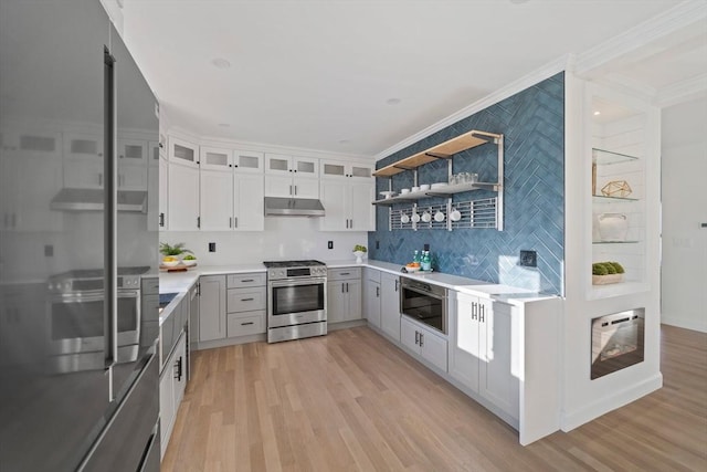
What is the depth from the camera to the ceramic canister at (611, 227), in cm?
251.6
